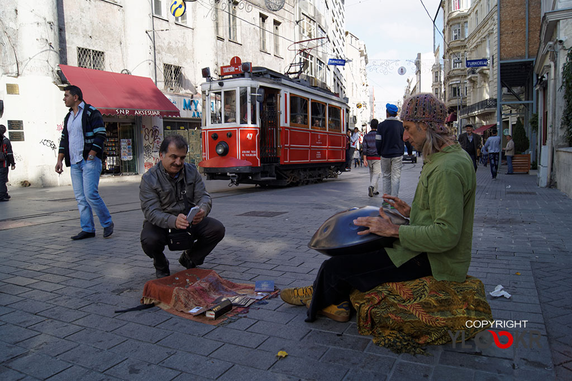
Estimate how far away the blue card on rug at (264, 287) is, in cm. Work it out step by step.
Opposite edges: (254, 286), (275, 286)
Actual size: about 17.2 cm
Size in pixels = 275 - 254 = 21 px
Focal length: about 440 px
Distance = focal length * actual size / size in pixels = 440 * 17.2 / 21 = 360.4 cm
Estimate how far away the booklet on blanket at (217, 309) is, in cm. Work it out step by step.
Opposite edges: (206, 317), (231, 301)
Actual size: about 21.3 cm
Size in pixels = sqrt((231 - 206)^2 + (317 - 301)^2) = 30 px
Distance = focal length * actual size / size in pixels = 440 * 21.3 / 30 = 312.4 cm
